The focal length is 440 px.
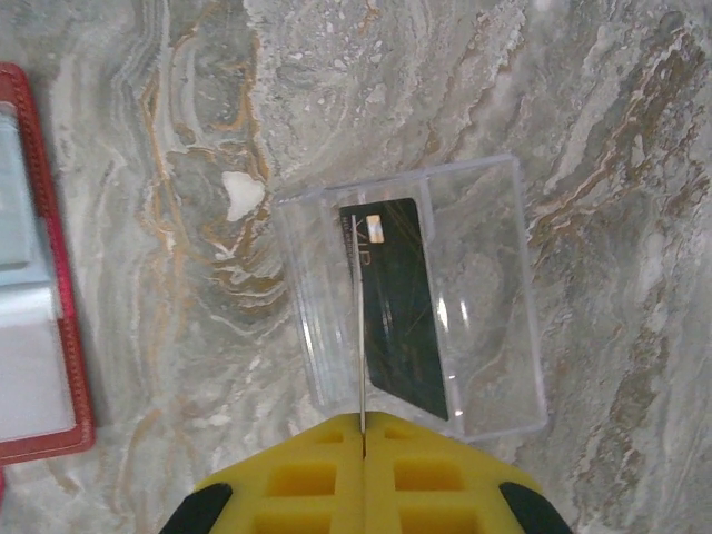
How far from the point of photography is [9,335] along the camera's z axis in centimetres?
17.5

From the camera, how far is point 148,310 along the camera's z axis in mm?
190

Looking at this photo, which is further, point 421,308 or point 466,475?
point 421,308

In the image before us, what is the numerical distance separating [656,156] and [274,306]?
214mm

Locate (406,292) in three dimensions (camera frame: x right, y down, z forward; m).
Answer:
(0.018, 0.009, 0.163)

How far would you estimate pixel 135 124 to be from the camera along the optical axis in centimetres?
17.9

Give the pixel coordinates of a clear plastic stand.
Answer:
(490, 334)

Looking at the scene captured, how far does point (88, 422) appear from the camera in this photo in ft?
0.612

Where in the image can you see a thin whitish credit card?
[361,323]

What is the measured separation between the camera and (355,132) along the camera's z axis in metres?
0.197

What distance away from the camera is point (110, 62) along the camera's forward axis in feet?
0.573

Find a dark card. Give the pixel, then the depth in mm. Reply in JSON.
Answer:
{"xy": [402, 313], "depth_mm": 167}

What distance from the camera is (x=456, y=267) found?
0.215m

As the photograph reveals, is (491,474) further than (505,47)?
No

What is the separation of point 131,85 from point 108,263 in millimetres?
75

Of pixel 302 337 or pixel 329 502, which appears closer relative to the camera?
pixel 329 502

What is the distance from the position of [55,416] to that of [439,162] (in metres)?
0.204

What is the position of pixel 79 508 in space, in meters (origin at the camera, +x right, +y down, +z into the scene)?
(-0.126, 0.109, 0.195)

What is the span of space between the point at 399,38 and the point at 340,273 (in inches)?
4.34

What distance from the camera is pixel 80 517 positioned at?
0.641ft
